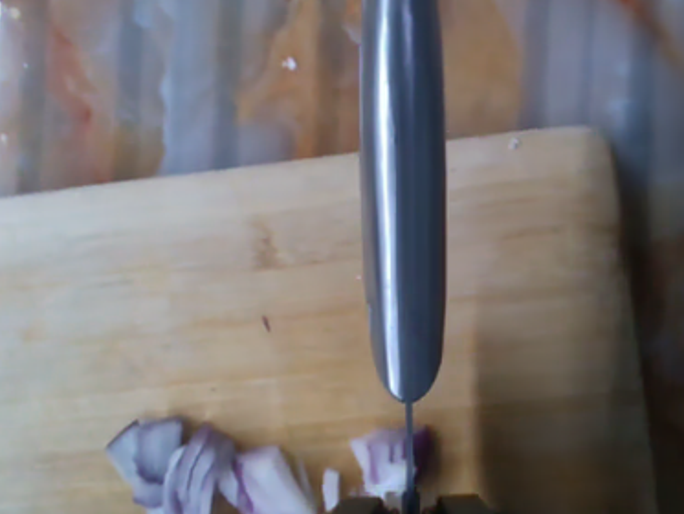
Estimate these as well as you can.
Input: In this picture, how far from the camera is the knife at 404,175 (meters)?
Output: Approx. 0.15 meters
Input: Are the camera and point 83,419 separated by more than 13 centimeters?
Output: Yes
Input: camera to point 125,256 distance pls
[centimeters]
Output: Approx. 32 centimeters
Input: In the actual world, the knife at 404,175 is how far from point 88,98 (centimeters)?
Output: Approx. 23 centimeters
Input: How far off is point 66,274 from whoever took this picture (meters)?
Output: Approx. 0.33 meters
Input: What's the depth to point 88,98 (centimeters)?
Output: Approx. 35 centimeters
